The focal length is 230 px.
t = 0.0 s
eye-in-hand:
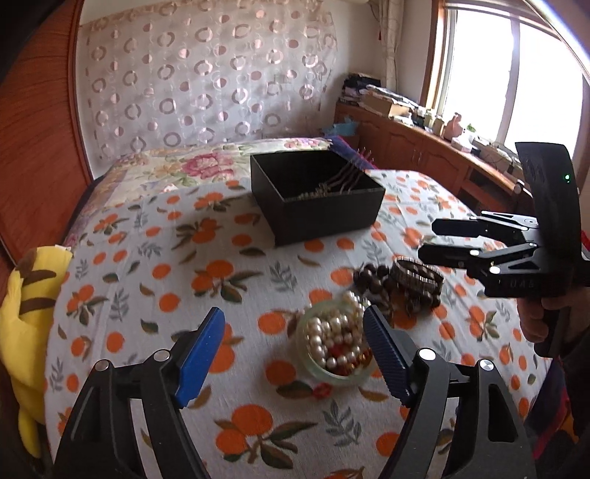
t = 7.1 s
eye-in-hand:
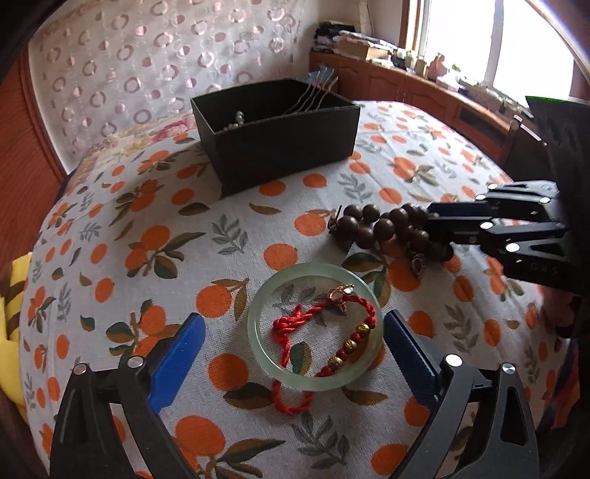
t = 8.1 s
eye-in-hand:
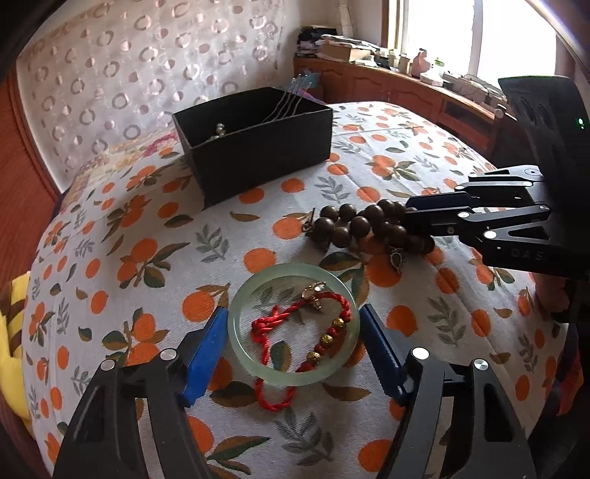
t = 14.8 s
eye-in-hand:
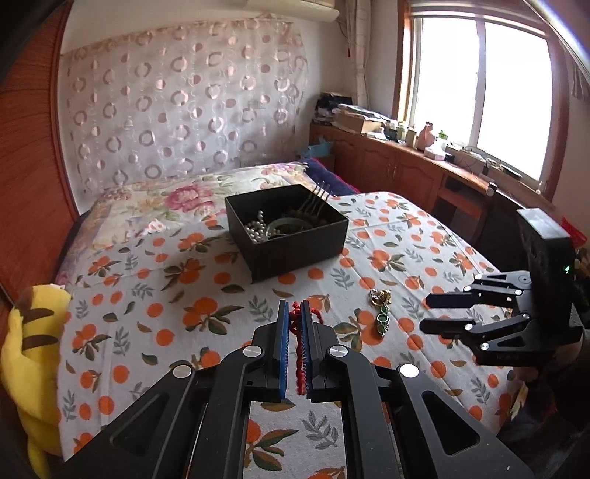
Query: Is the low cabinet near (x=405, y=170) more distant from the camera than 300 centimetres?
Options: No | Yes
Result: No
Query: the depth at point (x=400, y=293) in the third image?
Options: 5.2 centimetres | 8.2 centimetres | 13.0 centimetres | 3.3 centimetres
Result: 13.0 centimetres
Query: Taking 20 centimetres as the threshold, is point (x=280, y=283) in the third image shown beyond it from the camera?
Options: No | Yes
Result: No
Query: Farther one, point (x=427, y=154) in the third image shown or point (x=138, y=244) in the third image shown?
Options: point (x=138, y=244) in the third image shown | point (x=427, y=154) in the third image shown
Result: point (x=427, y=154) in the third image shown
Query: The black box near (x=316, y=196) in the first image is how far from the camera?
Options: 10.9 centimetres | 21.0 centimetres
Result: 21.0 centimetres
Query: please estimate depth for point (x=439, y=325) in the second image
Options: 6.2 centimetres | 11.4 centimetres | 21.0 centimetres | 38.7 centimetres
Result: 11.4 centimetres
